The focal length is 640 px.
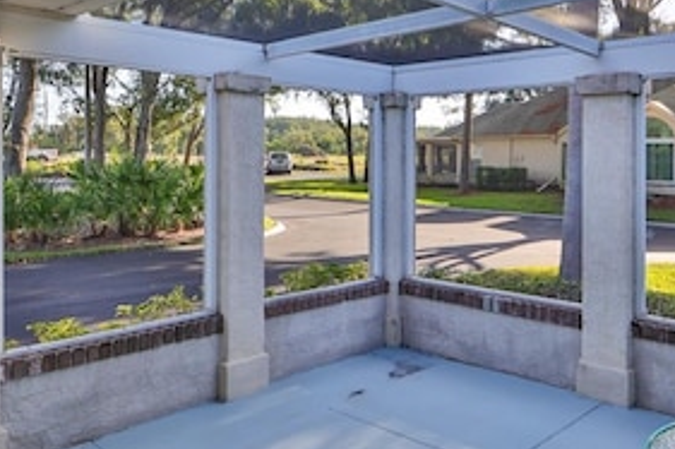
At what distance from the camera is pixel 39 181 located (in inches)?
293

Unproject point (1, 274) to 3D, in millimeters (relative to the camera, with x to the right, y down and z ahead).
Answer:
(-2158, 293, 4300)

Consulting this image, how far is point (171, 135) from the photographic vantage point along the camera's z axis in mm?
8042

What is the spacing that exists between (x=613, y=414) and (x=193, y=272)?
3937mm

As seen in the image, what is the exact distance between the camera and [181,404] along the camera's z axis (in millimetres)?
5338

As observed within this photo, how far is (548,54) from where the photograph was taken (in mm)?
5406

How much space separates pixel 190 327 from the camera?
5.32 meters

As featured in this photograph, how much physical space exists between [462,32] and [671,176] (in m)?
2.59

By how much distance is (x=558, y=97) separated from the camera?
27.6 feet

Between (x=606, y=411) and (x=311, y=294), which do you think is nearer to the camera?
(x=606, y=411)

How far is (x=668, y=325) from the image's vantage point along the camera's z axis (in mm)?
5012

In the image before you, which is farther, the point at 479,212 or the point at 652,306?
the point at 479,212

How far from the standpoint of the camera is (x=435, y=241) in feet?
24.9

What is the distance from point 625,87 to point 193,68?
138 inches

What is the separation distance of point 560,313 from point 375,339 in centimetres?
205

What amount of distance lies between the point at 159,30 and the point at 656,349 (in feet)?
15.3

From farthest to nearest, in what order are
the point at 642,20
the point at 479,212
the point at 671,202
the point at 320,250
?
1. the point at 479,212
2. the point at 320,250
3. the point at 671,202
4. the point at 642,20

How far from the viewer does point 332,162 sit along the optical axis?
7569 millimetres

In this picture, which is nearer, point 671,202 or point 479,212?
point 671,202

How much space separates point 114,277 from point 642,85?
5.33 metres

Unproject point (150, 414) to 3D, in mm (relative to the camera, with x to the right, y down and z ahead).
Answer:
(-1410, 1410, 5153)

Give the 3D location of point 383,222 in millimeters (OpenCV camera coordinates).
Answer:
(525, -66, 6956)

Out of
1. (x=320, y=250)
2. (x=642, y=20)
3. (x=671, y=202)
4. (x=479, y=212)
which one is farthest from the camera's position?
(x=479, y=212)
